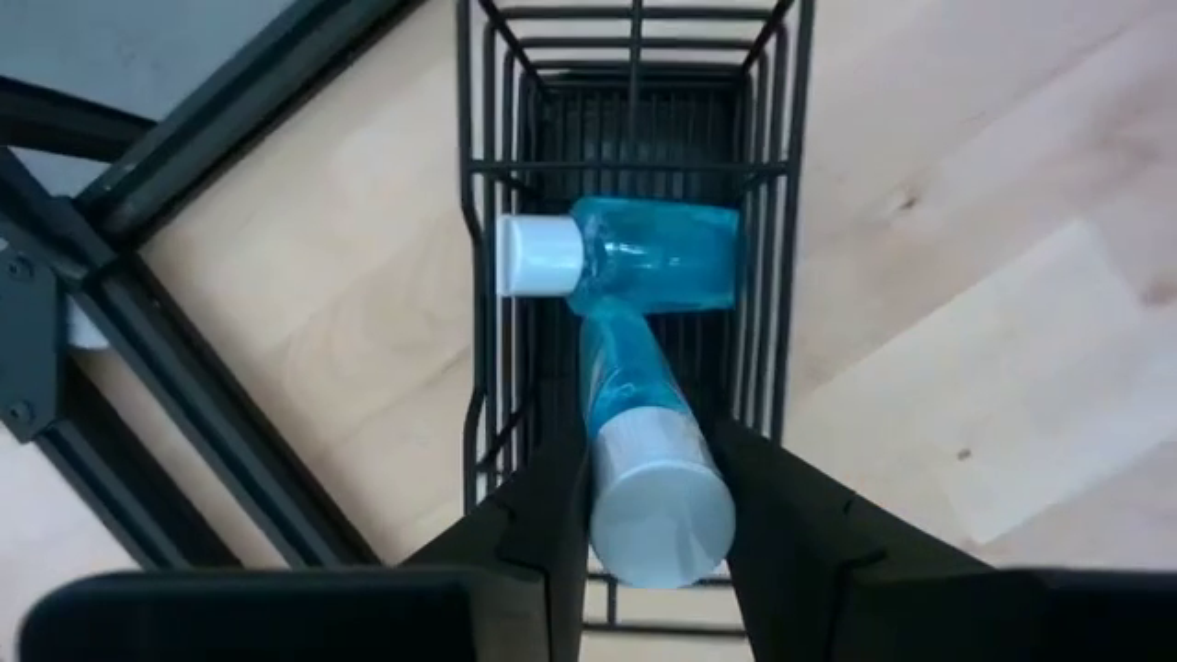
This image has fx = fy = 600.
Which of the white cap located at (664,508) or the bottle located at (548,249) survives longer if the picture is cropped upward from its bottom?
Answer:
The bottle.
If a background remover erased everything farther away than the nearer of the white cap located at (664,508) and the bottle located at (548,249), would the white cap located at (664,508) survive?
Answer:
Yes.
